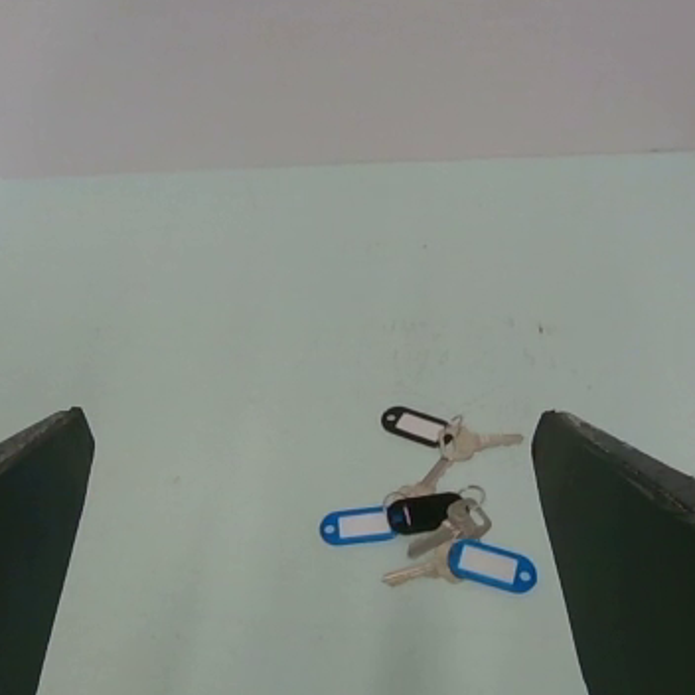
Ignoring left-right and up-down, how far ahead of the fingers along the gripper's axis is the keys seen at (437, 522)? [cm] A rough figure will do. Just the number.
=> 12
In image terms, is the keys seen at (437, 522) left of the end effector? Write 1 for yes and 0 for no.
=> 0
